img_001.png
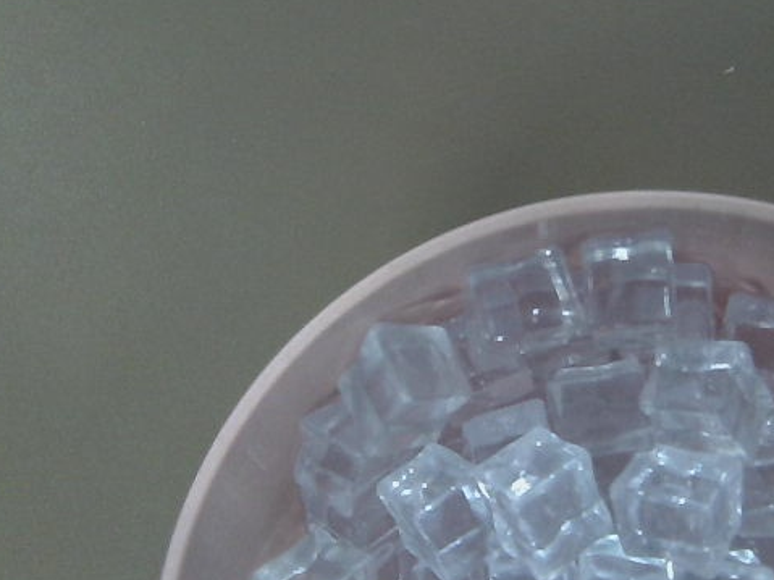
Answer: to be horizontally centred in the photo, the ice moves left.
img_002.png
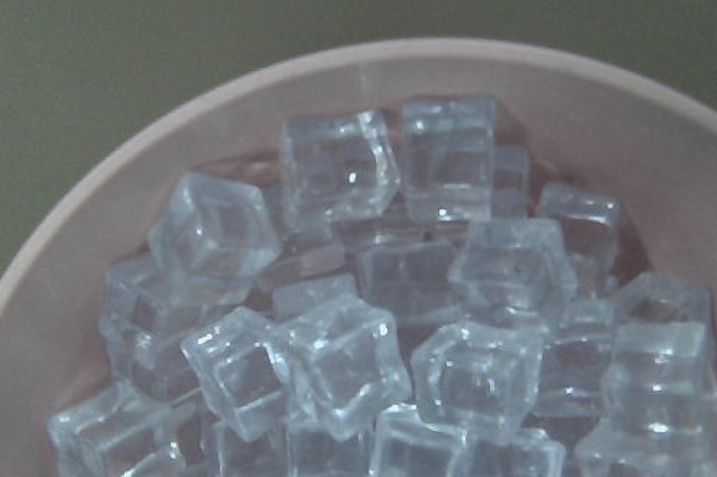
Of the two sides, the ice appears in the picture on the right.
